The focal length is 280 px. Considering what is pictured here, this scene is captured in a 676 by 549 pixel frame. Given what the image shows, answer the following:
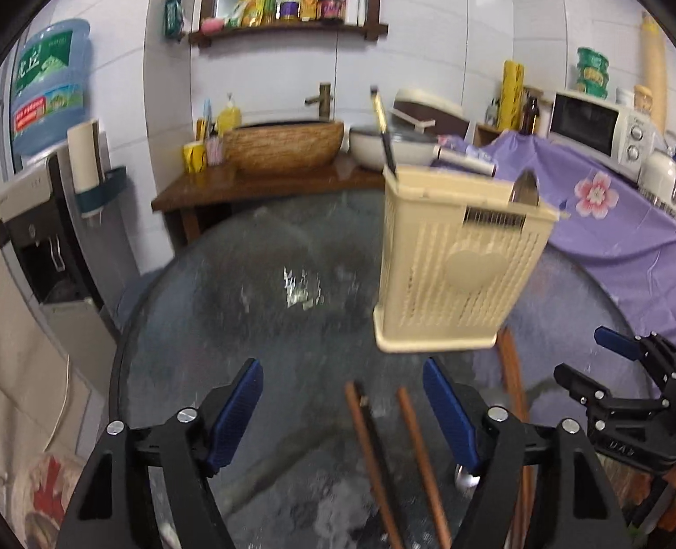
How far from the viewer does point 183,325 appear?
0.898 feet

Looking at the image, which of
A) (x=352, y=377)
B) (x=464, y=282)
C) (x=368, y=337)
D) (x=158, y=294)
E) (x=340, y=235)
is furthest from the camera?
(x=340, y=235)

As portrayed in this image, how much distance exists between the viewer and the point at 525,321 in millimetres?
286

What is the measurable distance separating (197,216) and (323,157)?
0.410 meters

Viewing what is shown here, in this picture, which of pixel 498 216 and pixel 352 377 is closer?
pixel 498 216

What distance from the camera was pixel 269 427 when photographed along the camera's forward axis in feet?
0.616

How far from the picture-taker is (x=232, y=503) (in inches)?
5.18

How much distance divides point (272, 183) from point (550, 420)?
0.740m

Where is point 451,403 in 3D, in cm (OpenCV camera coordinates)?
(3.8, 4.3, 7.8)

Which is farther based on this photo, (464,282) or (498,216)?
(464,282)

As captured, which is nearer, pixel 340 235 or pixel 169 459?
pixel 169 459

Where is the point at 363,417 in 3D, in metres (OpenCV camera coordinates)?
(0.019, 0.112, 0.193)

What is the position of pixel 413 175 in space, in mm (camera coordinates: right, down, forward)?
(64, -86, 219)

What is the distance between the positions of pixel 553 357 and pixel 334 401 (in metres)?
0.257

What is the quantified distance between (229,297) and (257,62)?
3.345ft

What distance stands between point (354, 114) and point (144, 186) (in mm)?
845

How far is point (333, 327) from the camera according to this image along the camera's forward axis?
0.281 m

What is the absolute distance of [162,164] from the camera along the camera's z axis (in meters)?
0.695

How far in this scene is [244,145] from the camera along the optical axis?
2.157 ft

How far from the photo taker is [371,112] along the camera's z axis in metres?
1.013

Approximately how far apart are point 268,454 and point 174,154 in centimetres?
96.8

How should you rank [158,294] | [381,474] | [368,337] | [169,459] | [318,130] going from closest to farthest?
[169,459] < [381,474] < [368,337] < [158,294] < [318,130]

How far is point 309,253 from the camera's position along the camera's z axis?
40.1 cm
